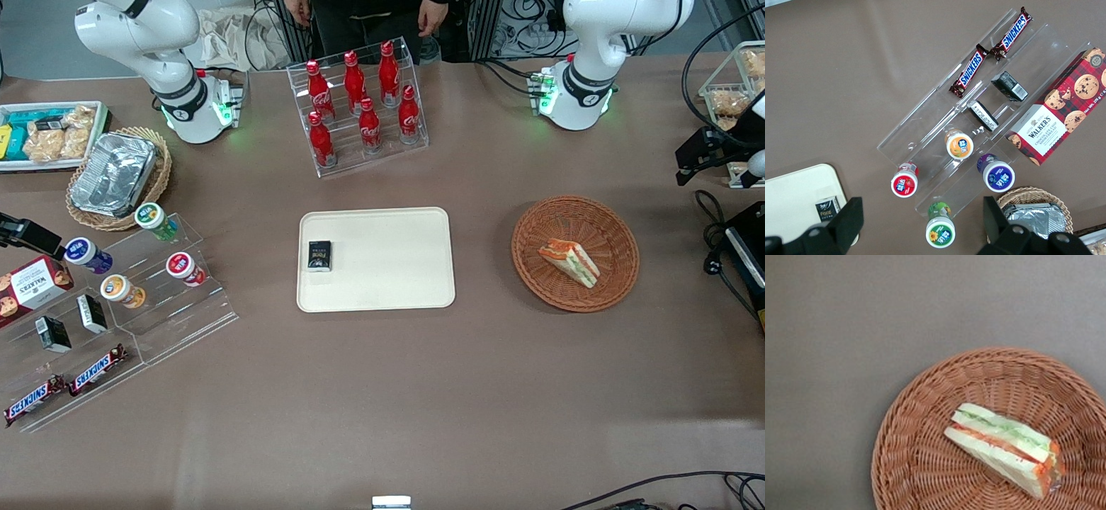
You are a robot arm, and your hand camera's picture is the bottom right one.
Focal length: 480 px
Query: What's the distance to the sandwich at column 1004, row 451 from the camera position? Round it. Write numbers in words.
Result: Fifty centimetres
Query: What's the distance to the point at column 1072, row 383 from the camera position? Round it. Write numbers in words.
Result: Fifty-four centimetres
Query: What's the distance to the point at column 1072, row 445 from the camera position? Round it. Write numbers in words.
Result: Fifty-eight centimetres
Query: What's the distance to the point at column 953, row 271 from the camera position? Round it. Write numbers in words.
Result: Sixty centimetres
